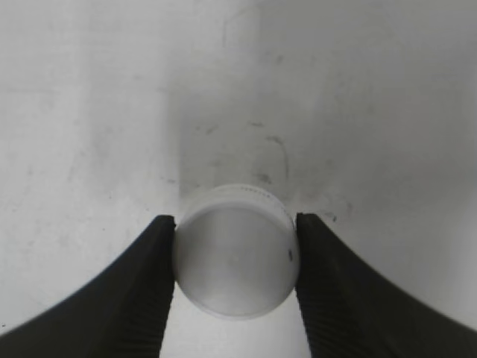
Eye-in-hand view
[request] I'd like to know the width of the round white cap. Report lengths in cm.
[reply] ~3.7 centimeters
